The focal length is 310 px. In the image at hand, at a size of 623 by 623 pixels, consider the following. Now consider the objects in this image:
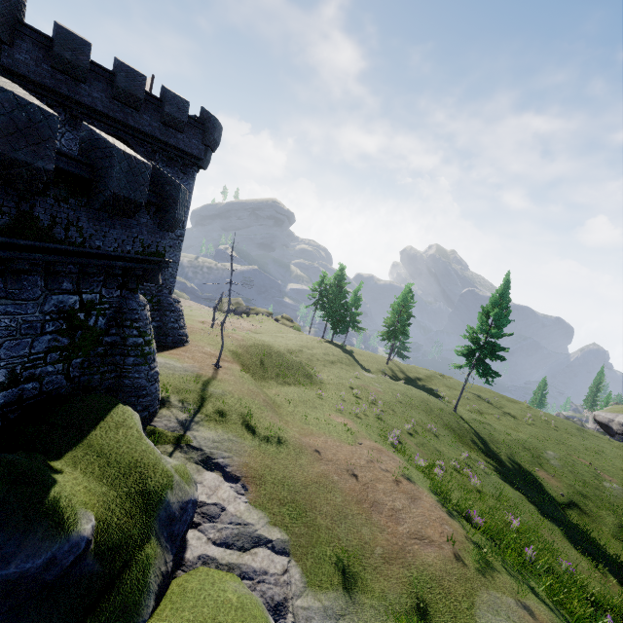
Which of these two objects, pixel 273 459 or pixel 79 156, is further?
pixel 273 459

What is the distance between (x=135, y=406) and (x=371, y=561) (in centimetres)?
1030

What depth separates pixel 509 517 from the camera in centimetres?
1756

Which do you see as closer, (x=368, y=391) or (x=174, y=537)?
(x=174, y=537)

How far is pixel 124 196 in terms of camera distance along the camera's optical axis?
9430mm

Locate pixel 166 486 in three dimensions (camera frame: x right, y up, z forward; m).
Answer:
(-4.17, -5.04, 8.98)

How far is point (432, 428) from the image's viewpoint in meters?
25.7

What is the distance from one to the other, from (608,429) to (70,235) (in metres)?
68.2

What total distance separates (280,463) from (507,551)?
32.5 ft

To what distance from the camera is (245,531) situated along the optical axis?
1005 cm

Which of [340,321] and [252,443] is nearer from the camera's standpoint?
[252,443]

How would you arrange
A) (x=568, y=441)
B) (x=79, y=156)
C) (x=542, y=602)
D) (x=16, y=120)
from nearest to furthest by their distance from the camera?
(x=16, y=120), (x=79, y=156), (x=542, y=602), (x=568, y=441)

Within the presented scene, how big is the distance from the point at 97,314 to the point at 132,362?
2295mm

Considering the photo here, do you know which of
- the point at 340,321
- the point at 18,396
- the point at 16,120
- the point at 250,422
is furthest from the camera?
the point at 340,321

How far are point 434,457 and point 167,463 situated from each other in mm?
18252

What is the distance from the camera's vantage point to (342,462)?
14555mm

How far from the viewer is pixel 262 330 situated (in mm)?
49812

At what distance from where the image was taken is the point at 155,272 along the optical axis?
1280 cm

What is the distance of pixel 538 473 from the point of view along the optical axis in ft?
89.1

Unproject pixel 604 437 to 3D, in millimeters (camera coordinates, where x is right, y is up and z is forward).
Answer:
(38689, -16617, 41062)

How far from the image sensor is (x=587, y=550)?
1912 centimetres

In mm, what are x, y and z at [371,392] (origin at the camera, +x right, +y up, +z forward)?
(5664, -7690, 29469)

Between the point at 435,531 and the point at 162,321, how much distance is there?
19.5 m
